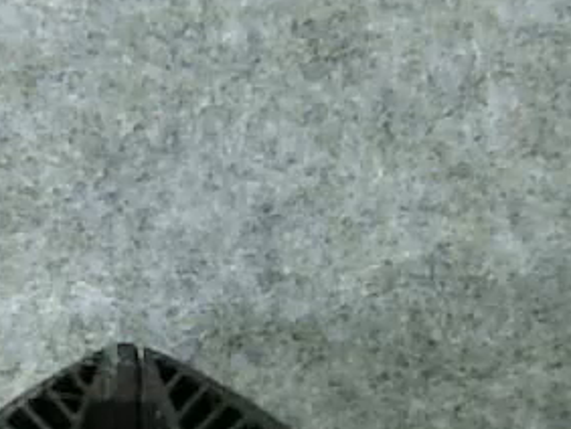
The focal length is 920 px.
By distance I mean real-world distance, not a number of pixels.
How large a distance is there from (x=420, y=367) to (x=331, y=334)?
1.1 centimetres

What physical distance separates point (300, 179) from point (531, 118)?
0.091 feet

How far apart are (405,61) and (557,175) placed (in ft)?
0.072

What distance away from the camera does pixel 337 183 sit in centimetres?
11.3

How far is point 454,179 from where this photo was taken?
0.113 metres

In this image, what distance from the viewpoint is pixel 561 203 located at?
11.2 centimetres

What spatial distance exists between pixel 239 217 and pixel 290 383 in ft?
0.069

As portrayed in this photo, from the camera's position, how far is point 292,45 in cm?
11.5

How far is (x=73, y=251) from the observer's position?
11.4 cm

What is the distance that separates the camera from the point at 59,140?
0.115 metres

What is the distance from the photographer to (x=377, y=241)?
11.3 centimetres

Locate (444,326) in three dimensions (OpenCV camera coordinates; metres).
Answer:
(0.019, 0.013, 0.112)

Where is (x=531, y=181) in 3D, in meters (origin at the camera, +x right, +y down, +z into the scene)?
(0.028, -0.004, 0.112)

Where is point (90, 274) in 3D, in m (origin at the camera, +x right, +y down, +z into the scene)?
(-0.025, 0.008, 0.114)

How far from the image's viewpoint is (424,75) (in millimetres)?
114

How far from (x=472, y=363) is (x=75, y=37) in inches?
2.49

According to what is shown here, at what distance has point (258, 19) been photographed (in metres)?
0.115
